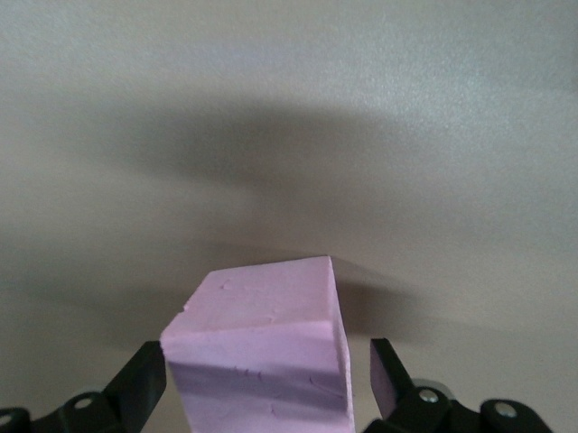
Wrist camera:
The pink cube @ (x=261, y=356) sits 118 mm from the camera.
